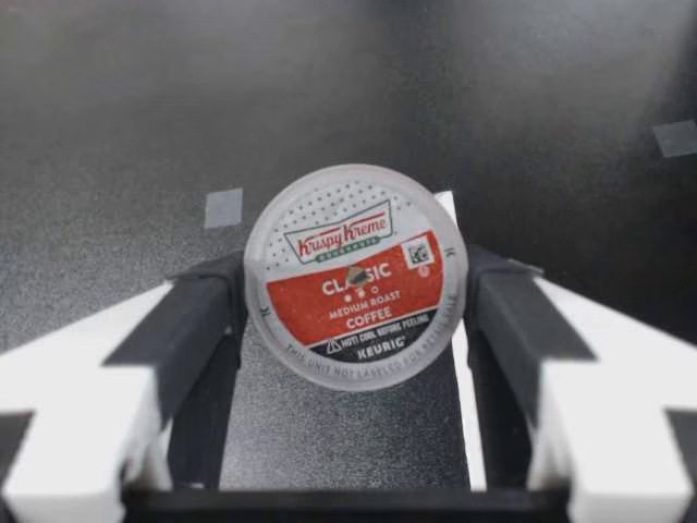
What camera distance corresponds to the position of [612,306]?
276 millimetres

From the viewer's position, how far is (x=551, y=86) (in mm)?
340

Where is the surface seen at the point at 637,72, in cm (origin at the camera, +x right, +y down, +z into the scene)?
(14.1, -9.6, 33.4)

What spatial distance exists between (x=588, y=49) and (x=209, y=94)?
0.201m

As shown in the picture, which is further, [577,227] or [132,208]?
[132,208]

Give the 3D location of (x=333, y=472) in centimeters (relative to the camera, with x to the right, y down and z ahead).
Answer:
(-0.5, 7.5, 26.0)

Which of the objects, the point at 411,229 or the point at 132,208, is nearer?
the point at 411,229

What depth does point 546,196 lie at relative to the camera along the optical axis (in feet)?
1.010

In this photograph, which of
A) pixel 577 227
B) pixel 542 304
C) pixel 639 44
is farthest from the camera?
pixel 639 44

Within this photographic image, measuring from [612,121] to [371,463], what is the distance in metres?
0.193

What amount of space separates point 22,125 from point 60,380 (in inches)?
14.88

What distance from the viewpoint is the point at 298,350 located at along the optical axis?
0.119 metres

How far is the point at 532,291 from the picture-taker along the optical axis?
0.093 metres

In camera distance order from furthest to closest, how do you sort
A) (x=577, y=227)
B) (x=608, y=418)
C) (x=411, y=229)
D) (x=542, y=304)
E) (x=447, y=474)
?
(x=577, y=227), (x=447, y=474), (x=411, y=229), (x=542, y=304), (x=608, y=418)

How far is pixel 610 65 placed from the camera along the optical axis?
1.116ft

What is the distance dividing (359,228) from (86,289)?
24.7cm

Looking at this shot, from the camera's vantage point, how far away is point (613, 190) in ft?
0.995

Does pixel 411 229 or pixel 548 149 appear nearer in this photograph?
pixel 411 229

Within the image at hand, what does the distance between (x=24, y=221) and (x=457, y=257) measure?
30.7 cm

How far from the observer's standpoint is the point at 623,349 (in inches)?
2.91

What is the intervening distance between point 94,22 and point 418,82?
0.221 metres

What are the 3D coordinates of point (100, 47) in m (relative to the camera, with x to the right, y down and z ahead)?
(-0.150, -0.137, 0.423)

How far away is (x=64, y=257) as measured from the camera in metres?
0.341
